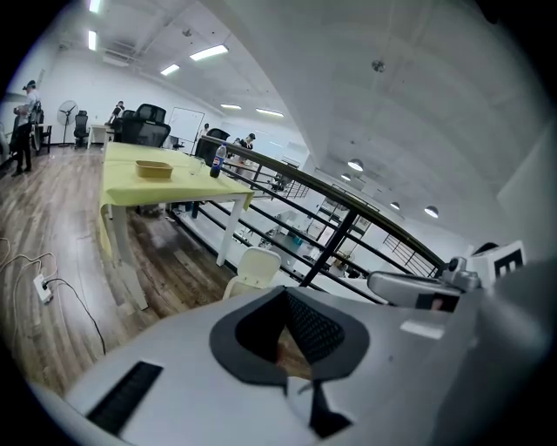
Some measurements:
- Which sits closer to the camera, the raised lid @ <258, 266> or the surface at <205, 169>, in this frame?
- the raised lid @ <258, 266>
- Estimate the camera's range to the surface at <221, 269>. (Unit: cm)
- 108.4 centimeters
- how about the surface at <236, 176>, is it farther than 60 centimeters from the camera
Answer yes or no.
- yes
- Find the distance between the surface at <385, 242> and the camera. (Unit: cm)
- 560.2 centimeters
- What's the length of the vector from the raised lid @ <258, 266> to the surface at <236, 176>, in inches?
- 32.0 inches
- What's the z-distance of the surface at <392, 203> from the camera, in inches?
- 201.3 inches
